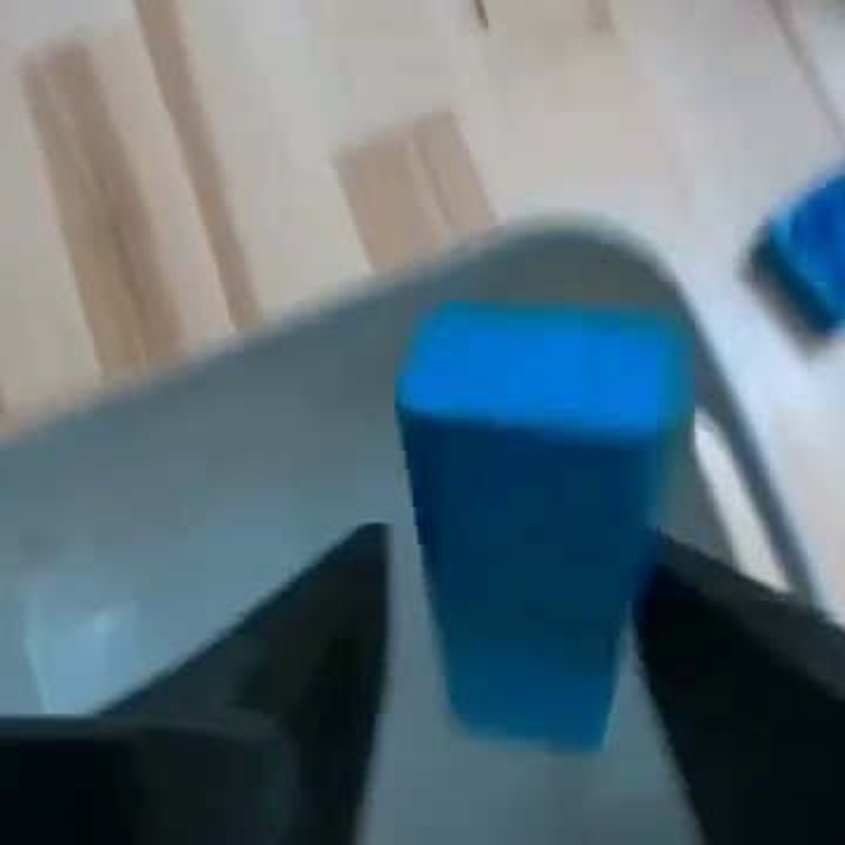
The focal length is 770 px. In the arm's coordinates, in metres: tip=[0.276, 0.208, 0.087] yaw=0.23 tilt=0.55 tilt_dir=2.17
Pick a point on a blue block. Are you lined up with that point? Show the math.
Blue block: at (543, 402)
Spot straight below the gripper: (522, 556)
Offset right in the image ≈ 0.008 m
Offset up in the image ≈ 0.015 m
Image right, in the arm's axes = (cos(yaw), sin(yaw)) = (cos(0.23), sin(0.23)) = (0.974, 0.228)
Image up, in the arm's axes = (-sin(yaw), cos(yaw)) = (-0.228, 0.974)
Move = offset right × image right + offset up × image up = 0.008 × (0.974, 0.228) + 0.015 × (-0.228, 0.974) = (0.004, 0.016) m
Target = tip + move = (0.276, 0.208) + (0.004, 0.016) = (0.280, 0.224) m
Length of the move = √(0.004² + 0.016²) = 0.016 m
Lined up (within 0.02 m)? 0.016 < 0.02, so yes
